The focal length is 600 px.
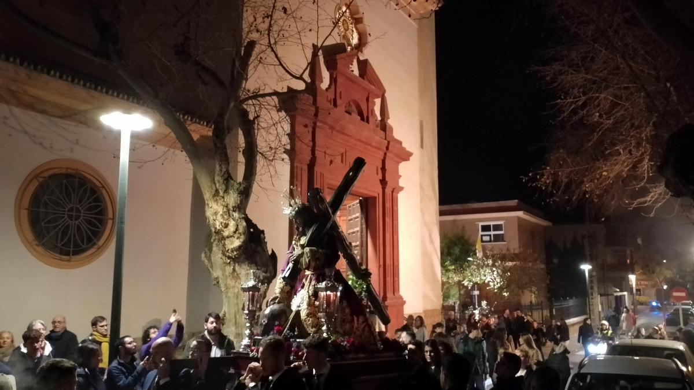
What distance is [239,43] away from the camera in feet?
32.4

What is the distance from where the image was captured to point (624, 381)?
7039 mm

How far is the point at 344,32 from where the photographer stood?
17.2 metres

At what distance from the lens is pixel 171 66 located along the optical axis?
10.3 m

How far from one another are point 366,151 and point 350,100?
1.52m

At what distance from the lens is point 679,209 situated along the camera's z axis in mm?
12477

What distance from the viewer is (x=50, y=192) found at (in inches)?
405

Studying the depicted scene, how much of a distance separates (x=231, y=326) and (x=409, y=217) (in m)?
10.8

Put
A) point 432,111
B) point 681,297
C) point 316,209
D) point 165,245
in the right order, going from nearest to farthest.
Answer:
point 316,209, point 165,245, point 432,111, point 681,297

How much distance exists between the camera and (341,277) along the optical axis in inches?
307

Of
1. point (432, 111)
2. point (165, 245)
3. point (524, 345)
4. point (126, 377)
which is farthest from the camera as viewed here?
point (432, 111)

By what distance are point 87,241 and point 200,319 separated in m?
2.92

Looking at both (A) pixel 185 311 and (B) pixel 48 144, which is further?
(A) pixel 185 311

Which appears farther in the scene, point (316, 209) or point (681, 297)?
point (681, 297)

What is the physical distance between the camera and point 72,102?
10.3m

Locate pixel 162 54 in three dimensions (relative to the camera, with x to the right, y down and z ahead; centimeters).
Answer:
(-374, -286, 1212)

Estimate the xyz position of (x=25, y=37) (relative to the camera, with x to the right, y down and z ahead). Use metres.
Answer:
(-5.13, -2.51, 9.52)

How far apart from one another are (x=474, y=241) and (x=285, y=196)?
82.0 ft

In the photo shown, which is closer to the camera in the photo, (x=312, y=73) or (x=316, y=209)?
(x=316, y=209)

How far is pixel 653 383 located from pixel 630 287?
158 ft

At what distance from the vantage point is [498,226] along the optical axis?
121 feet

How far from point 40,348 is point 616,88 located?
1049 cm

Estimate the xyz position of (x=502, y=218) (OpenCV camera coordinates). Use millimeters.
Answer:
(9558, 1419, 36625)
